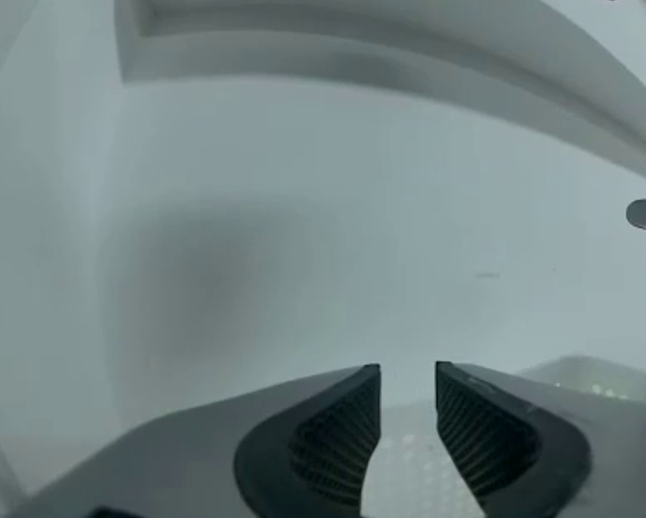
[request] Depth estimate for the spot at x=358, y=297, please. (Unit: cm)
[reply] About 33 centimeters from the camera.
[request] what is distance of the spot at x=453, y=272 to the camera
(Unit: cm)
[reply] I'd say 33 centimeters.
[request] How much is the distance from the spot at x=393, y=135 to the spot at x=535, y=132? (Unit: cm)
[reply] About 31 centimeters.
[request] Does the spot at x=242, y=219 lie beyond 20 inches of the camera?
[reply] nope
